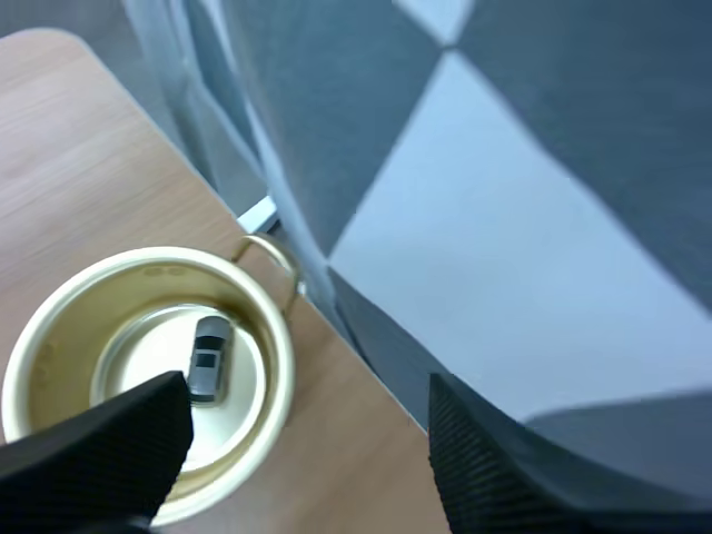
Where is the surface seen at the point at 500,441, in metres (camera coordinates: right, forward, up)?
(0.025, 0.076, -0.030)

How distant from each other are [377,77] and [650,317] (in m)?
0.148

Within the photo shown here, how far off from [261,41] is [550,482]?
250 millimetres

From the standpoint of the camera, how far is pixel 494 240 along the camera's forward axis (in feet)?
0.640

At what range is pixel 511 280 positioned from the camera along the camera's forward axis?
20.1 cm

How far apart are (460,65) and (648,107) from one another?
0.068 metres

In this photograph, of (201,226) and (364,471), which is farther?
(201,226)

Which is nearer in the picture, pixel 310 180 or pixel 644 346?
pixel 644 346

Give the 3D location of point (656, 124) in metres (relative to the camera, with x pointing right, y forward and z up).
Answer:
(0.085, 0.122, 0.042)

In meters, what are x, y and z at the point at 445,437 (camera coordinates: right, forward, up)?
(0.021, 0.102, -0.039)

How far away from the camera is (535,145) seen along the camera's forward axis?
156 mm

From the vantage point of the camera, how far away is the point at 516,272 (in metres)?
0.195

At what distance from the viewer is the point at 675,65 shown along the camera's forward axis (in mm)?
111

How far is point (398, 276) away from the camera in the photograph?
0.851 ft

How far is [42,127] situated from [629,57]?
453 mm

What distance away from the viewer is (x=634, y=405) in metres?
0.186

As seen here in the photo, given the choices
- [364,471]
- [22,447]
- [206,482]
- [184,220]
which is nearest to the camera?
[22,447]

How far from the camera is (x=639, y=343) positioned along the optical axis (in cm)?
16.6

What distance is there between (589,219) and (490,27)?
7.6 cm

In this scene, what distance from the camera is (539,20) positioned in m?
0.131

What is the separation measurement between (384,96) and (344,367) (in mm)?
219

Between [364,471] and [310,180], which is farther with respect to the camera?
[364,471]

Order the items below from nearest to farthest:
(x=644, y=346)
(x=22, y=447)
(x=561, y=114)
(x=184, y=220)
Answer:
(x=22, y=447) < (x=561, y=114) < (x=644, y=346) < (x=184, y=220)
